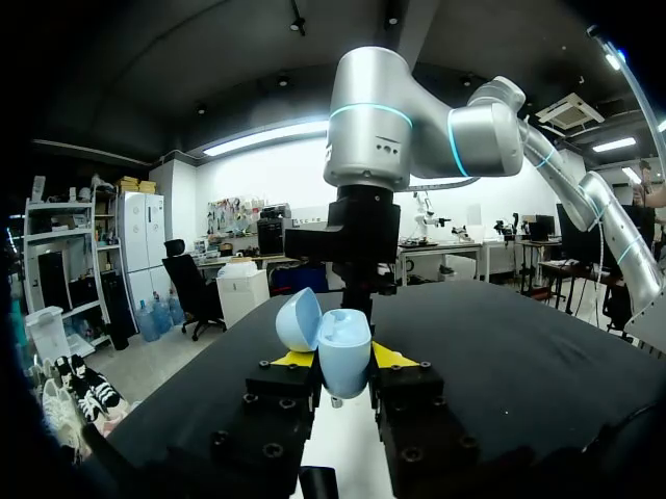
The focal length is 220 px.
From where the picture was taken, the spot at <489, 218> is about 2.76 m away.
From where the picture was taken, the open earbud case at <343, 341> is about 0.10 m away.
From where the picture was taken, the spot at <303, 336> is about 0.09 m away.
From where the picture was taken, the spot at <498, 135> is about 0.15 m away.
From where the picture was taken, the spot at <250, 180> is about 3.02 m away.
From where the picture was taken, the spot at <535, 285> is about 2.39 m away.
